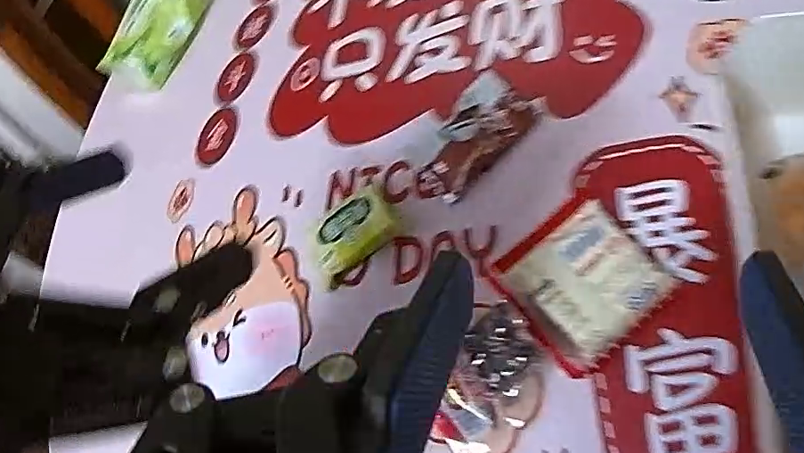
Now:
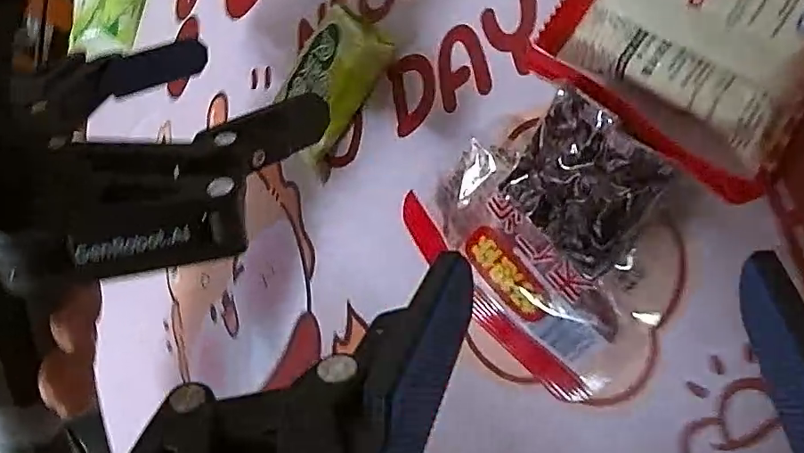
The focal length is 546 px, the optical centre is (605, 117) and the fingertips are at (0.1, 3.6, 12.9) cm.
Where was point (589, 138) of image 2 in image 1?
[507, 326]
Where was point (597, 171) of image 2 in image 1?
[507, 344]
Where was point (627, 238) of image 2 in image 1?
[514, 380]
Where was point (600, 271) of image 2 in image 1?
[496, 393]
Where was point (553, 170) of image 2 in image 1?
[486, 337]
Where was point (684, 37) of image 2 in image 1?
[570, 291]
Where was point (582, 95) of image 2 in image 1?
[509, 303]
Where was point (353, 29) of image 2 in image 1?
[381, 208]
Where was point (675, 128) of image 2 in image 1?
[551, 334]
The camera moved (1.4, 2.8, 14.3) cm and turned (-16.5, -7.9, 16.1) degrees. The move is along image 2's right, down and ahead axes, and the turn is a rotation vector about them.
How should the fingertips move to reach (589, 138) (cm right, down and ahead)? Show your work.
Same point in image 1: (507, 326)
Lens distortion: small
Corrected for the turn = (507, 326) rotated by (16.5, 7.9, -16.1) degrees = (623, 167)
Shift in x = 623 - 589 = 34 px
Pixels from centre = 623 - 605 = 18 px
Depth = (focal length · move right - pixels from centre · move ahead) / shift = (546 · 1.4 - 18 · 14.3) / 34 = (764.4 - 257.4) / 34 = 507 / 34 = 14.9 cm
Right of the camera = (x - centre x) · depth / focal length = (589 - 605) · 14.9 / 546 = -0.4 cm
Down from the camera = (y - centre y) · depth / focal length = (138 - 117) · 14.9 / 546 = 0.6 cm
From the fingertips = (right, down, depth) - fingertips = (-0.4, 0.6, 14.9) - (0.1, 3.6, 12.9) = (-0.5, -3.0, 2.0) cm
Is that point where the fingertips would close? no
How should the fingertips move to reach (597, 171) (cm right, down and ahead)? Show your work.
Same point in image 1: (507, 344)
Lens distortion: noticeable, but triangulation still works here
Corrected for the turn = (507, 344) rotated by (16.5, 7.9, -16.1) degrees = (627, 182)
Shift in x = 627 - 597 = 30 px
Pixels from centre = 627 - 605 = 22 px
Depth = (focal length · move right - pixels from centre · move ahead) / shift = (546 · 1.4 - 22 · 14.3) / 30 = (764.4 - 314.6) / 30 = 449.8 / 30 = 15.0 cm
Right of the camera = (x - centre x) · depth / focal length = (597 - 605) · 15.0 / 546 = -0.2 cm
Down from the camera = (y - centre y) · depth / focal length = (171 - 117) · 15.0 / 546 = 1.5 cm
From the fingertips = (right, down, depth) - fingertips = (-0.2, 1.5, 15.0) - (0.1, 3.6, 12.9) = (-0.3, -2.1, 2.1) cm
Is that point where the fingertips would close? no
